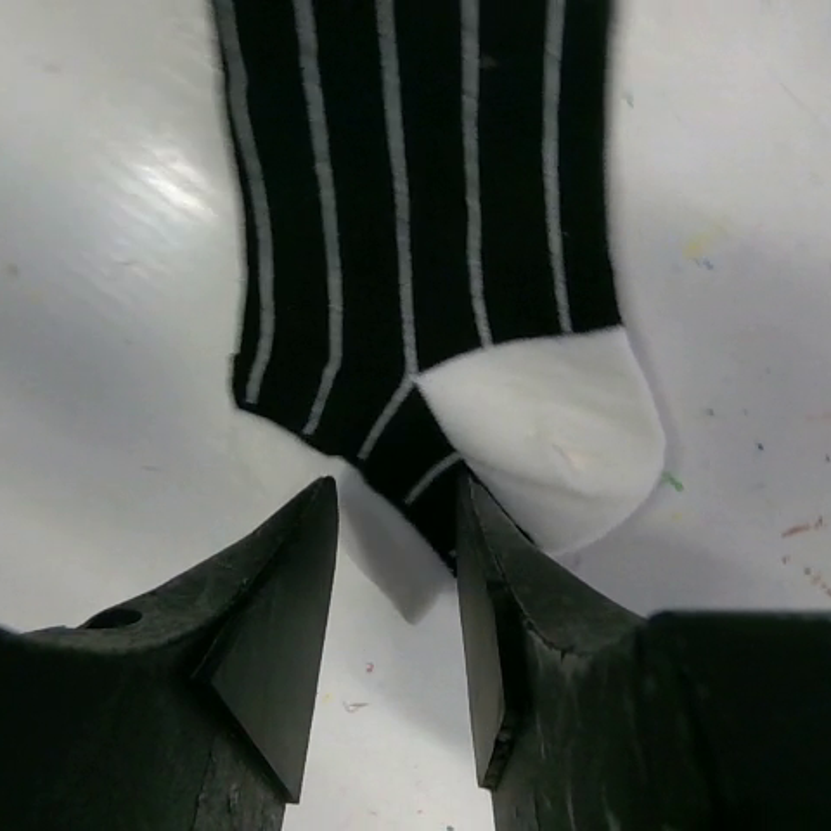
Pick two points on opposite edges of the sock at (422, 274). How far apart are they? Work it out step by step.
Actual size ≈ 8.2 cm
Opposite edges: (248, 282), (610, 266)
Size in pixels = √((610 - 248)² + (282 - 266)²) = 362 px
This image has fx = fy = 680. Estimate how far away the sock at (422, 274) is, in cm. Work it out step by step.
Depth = focal length · actual size / size in pixels = 680 · 8.2 / 362 = 15.4 cm
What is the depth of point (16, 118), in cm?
16.1
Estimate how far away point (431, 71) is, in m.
0.137
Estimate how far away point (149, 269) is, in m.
0.165
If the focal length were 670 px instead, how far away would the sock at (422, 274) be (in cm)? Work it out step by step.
Depth = focal length · actual size / size in pixels = 670 · 8.2 / 362 = 15.2 cm
